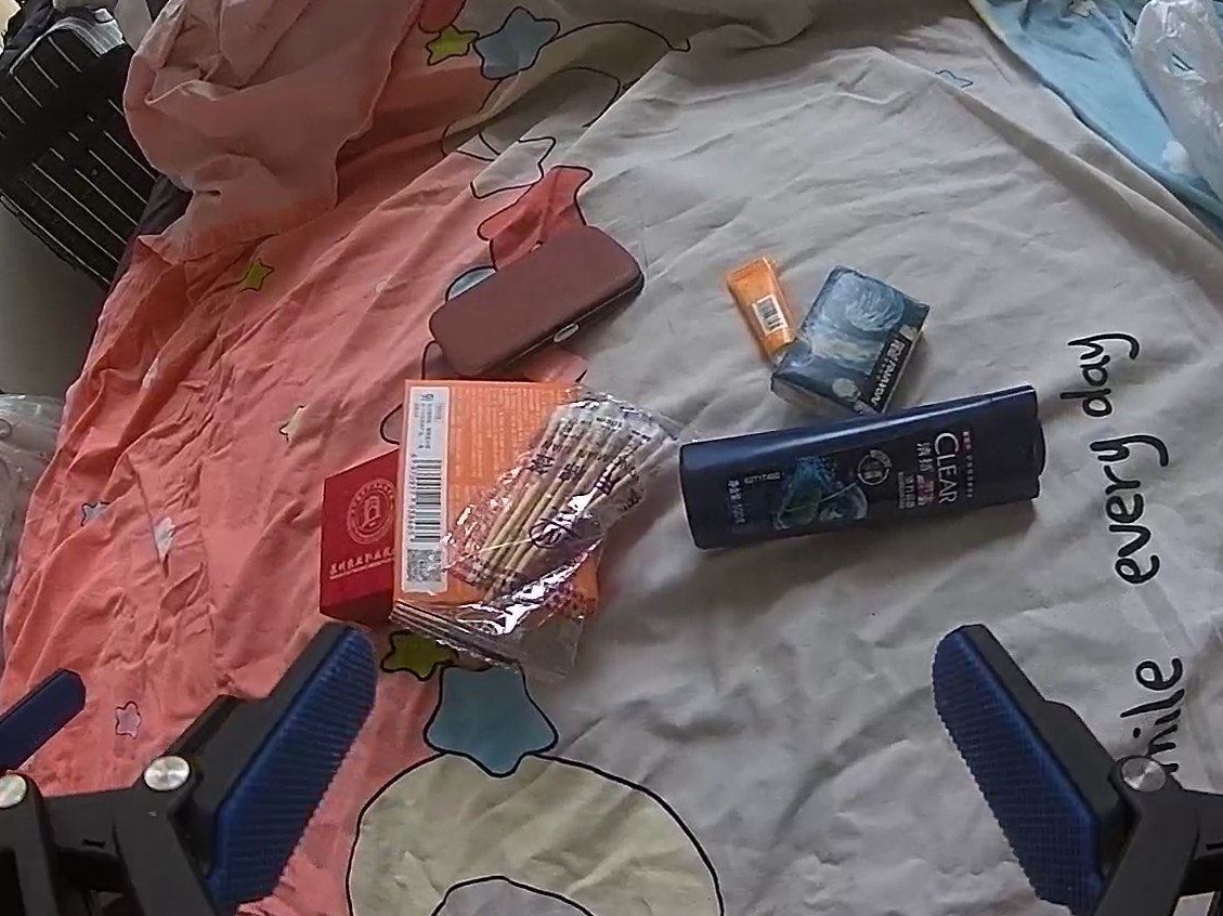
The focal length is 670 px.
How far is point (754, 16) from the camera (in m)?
0.384
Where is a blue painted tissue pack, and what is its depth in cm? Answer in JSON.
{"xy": [848, 355], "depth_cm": 25.5}
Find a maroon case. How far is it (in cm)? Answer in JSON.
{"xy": [535, 301], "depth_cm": 32.5}
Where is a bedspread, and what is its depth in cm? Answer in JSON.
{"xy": [721, 868], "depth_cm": 20.9}
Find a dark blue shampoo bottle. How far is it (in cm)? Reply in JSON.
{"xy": [945, 457], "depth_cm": 21.8}
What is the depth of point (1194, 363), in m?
0.226
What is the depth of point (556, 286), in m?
0.330
